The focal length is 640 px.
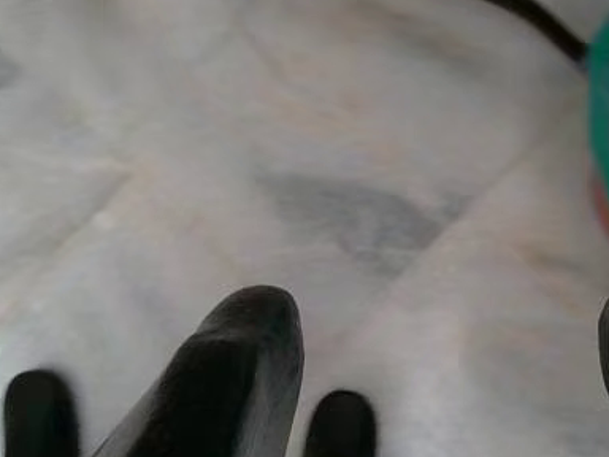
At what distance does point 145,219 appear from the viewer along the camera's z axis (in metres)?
0.68

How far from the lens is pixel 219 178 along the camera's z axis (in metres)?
0.68

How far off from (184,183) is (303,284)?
0.17 metres

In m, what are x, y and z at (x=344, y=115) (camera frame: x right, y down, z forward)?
(0.044, -0.118, 0.676)

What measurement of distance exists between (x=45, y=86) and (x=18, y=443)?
1.236 ft

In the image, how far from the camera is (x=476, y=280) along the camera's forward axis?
24.55 inches

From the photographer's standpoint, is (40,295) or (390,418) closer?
(390,418)

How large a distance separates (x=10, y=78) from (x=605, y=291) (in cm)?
67.3

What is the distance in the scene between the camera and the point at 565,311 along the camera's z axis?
0.60 metres

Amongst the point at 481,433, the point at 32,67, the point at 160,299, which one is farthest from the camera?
the point at 32,67

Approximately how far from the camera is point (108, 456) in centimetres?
6.3

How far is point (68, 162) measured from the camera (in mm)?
703

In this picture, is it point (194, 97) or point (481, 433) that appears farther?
point (194, 97)

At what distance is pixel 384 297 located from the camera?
2.072ft

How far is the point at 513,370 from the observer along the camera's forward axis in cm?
60.0

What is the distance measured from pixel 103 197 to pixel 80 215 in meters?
0.03

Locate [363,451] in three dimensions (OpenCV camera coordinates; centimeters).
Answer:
(5.5, 20.7, 57.7)

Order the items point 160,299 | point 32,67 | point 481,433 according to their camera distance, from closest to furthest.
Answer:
point 481,433
point 160,299
point 32,67

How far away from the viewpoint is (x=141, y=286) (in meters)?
0.66

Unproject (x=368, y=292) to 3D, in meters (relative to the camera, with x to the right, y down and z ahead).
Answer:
(0.065, 0.065, 0.634)

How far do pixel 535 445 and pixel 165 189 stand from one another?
0.45 meters

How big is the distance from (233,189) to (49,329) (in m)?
0.23

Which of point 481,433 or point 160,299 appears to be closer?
point 481,433
